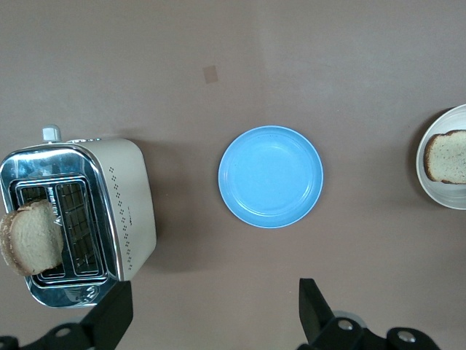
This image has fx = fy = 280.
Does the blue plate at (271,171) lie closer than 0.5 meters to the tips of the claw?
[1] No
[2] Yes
[2]
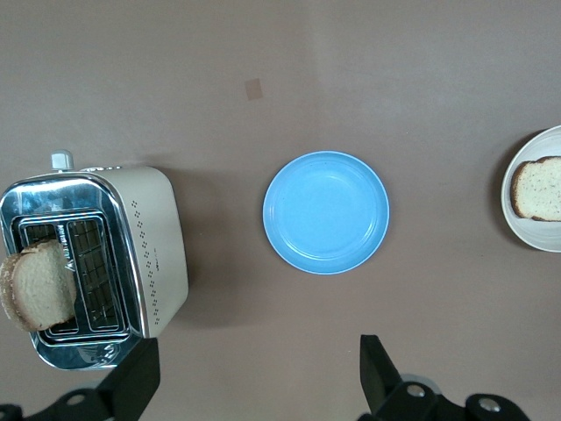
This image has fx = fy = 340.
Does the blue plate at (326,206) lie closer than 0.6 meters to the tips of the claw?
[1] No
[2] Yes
[2]
